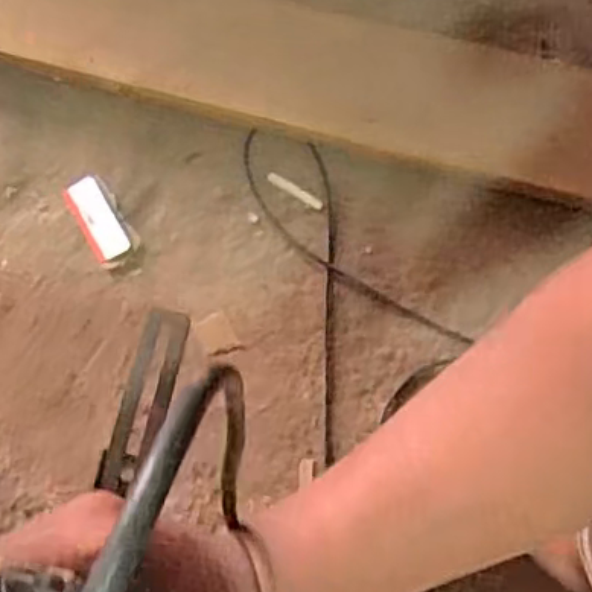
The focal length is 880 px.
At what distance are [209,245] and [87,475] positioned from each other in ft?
1.363

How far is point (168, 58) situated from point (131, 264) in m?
0.424

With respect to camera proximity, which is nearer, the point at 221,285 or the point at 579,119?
the point at 221,285

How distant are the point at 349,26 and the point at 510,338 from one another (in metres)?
1.236

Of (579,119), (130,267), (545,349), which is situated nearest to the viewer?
(545,349)

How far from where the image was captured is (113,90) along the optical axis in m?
1.476

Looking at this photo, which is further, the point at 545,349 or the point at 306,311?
the point at 306,311

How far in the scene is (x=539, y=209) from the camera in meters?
1.502

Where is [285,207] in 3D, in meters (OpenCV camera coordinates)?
(-0.018, -0.150, 1.483)

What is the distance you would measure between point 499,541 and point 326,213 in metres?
1.130

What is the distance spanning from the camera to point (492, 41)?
1.586 meters

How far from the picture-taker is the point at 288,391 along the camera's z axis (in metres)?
1.368

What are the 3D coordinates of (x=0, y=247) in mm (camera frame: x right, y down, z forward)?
(-490, -80, 1426)

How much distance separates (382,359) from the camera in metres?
1.420

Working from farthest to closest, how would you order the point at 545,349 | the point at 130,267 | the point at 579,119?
the point at 579,119, the point at 130,267, the point at 545,349

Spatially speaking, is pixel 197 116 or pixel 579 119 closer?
pixel 197 116

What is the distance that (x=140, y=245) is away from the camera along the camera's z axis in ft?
4.744

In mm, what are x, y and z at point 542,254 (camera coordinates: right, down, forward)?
(404, -69, 1480)

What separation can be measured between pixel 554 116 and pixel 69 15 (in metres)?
0.921

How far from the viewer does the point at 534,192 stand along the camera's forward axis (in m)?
1.519

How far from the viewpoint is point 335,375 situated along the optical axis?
140.8 centimetres

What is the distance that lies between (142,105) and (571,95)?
30.59 inches

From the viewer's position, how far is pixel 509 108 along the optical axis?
64.08 inches
